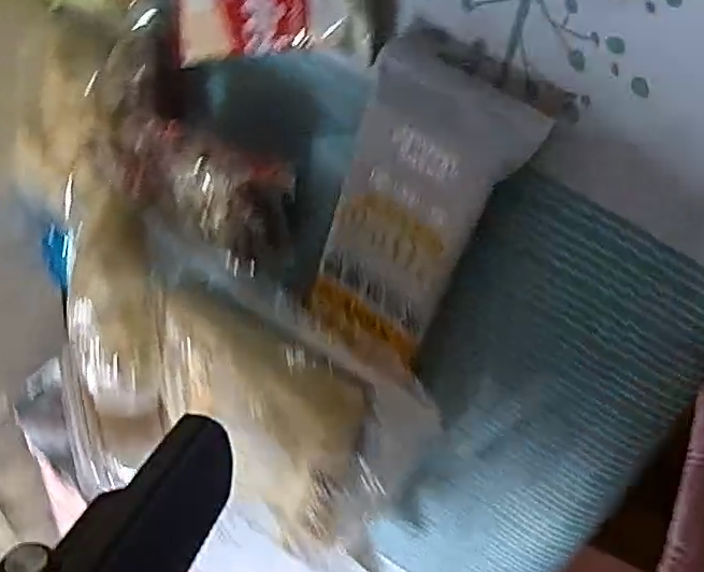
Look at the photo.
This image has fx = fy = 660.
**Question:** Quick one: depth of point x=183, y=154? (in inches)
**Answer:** 8.7 in

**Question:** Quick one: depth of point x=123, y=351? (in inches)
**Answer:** 9.0 in

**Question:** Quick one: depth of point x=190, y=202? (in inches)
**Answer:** 8.8 in

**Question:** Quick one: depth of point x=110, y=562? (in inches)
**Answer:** 3.2 in

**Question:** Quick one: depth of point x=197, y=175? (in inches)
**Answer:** 8.7 in

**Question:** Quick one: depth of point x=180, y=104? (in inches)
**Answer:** 9.8 in

